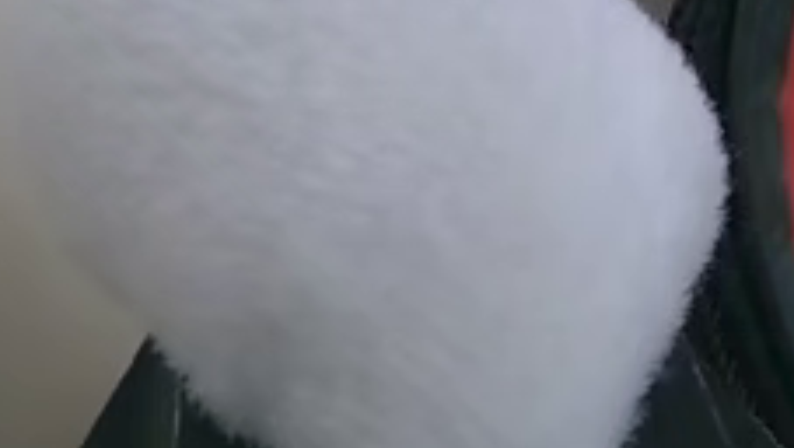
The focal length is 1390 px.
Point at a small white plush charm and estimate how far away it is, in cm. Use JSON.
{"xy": [386, 162], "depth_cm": 6.6}
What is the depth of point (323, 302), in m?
0.066
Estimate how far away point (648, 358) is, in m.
0.068
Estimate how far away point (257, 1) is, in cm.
7.0
